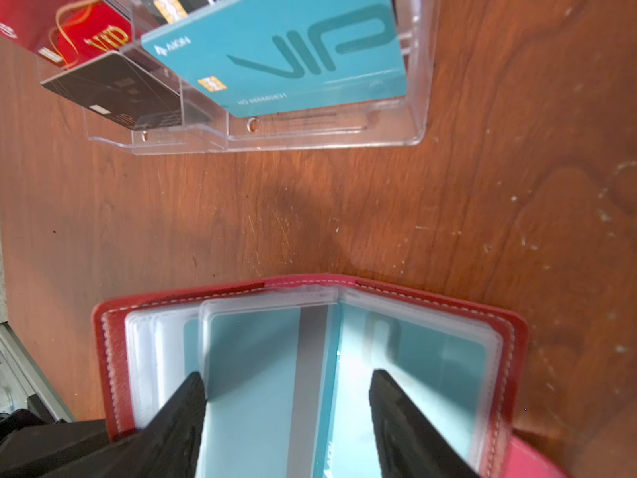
sensor-to-point [553, 60] distance - 88 millimetres
more distant of point [570, 103] / point [259, 157] - Point [259, 157]
the credit cards at pixel [252, 373] depth (from camera) - 95 millimetres
depth at point [574, 241] - 92 millimetres
